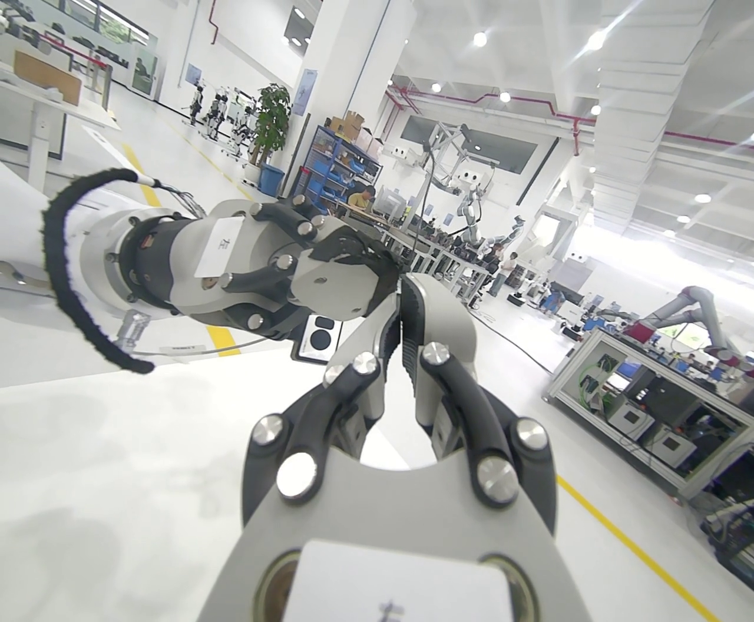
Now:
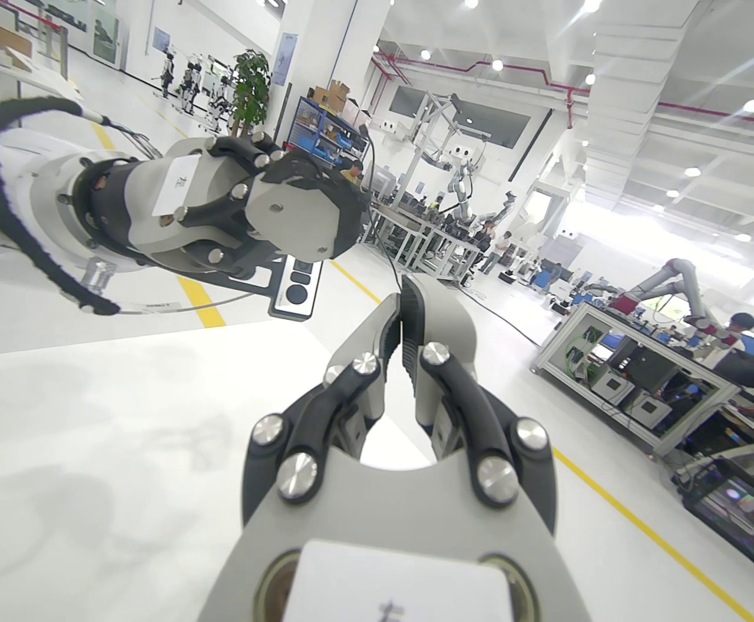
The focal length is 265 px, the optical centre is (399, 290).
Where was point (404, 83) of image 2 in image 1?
[416, 113]
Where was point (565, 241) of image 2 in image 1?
[575, 264]
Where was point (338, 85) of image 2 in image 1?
[353, 115]
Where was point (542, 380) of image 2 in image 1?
[555, 409]
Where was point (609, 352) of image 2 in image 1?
[625, 382]
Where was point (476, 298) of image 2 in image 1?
[485, 320]
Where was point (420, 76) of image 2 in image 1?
[431, 107]
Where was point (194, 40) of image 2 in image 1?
[222, 75]
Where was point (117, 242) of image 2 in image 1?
[156, 297]
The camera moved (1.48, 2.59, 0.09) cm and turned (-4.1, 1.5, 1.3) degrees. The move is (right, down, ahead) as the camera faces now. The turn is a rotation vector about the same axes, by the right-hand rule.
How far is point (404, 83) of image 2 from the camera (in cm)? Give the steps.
Match in image 1: (416, 113)
Lens distortion: small
With the camera's turn undone = (416, 113) rotated by (4.1, -1.5, -1.3) degrees = (405, 84)
Shift in x = 405 - 404 = 1 px, too small to triangulate
Depth ~ 650.1 cm
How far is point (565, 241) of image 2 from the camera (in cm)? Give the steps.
Match in image 1: (575, 264)
Lens distortion: small
With the camera's turn undone = (575, 264) rotated by (4.1, -1.5, -1.3) degrees = (566, 241)
Shift in x = 566 - 565 = 1 px, too small to triangulate
Depth ~ 633.5 cm
